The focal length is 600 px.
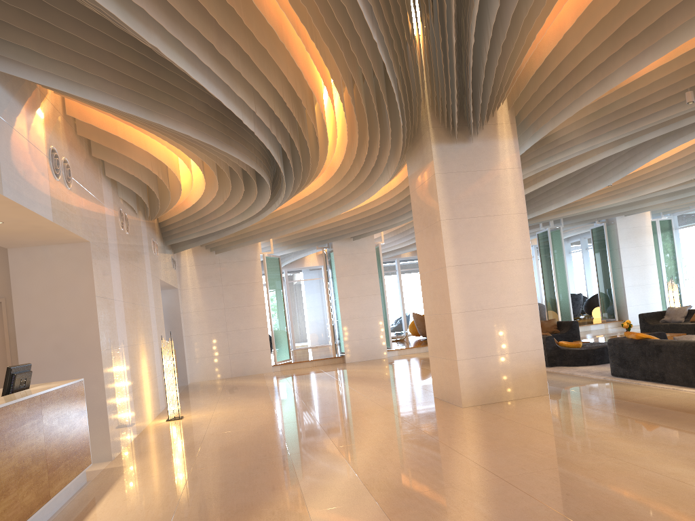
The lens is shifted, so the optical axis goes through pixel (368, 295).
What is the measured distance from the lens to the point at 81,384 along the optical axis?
6131 millimetres

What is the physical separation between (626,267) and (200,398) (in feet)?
45.5

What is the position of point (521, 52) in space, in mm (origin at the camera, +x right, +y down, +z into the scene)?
(1664, -2637, 6536)

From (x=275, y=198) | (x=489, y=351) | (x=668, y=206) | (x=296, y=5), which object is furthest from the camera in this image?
(x=668, y=206)

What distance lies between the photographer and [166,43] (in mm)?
4593

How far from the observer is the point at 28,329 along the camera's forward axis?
697cm

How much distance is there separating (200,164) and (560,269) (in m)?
13.4

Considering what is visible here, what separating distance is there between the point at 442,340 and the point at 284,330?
33.5 feet

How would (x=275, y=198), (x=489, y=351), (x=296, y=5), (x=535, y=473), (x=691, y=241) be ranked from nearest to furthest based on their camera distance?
1. (x=535, y=473)
2. (x=296, y=5)
3. (x=489, y=351)
4. (x=275, y=198)
5. (x=691, y=241)

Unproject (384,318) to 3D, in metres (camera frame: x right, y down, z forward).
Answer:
(0.49, 0.71, 18.28)

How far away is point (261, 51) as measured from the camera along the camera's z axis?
18.7ft

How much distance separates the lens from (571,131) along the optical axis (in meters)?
9.19

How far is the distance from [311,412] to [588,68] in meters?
5.88

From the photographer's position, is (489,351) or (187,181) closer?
(489,351)

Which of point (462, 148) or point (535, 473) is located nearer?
point (535, 473)

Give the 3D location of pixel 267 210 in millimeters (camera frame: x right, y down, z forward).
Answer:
(-1963, -1652, 11746)

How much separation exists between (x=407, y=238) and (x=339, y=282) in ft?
11.5

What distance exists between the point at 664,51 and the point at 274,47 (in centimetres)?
369

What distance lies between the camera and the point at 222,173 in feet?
36.6

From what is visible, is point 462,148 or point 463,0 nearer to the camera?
point 463,0

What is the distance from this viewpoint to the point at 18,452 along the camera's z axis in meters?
4.37

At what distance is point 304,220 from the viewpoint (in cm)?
1372

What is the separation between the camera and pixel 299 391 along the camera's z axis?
468 inches
